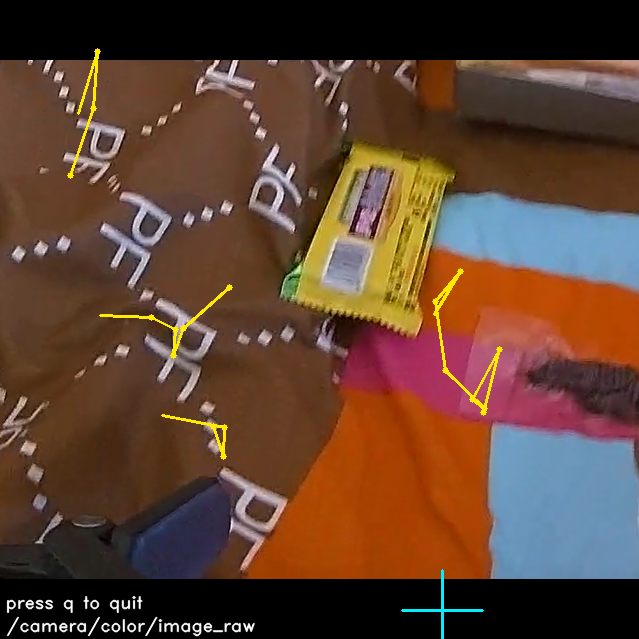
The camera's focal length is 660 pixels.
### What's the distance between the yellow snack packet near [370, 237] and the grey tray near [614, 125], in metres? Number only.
0.155

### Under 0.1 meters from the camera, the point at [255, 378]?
no

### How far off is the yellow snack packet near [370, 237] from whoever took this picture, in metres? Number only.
0.285

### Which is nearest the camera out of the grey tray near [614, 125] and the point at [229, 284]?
point at [229, 284]

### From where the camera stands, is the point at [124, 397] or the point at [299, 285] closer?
point at [124, 397]

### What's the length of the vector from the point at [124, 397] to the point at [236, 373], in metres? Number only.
0.042

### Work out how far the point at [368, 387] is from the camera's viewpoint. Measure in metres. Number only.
0.263

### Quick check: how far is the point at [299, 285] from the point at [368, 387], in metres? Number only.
0.050

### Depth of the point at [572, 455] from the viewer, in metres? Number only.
0.244

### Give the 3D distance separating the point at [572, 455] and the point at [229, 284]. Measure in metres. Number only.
0.152

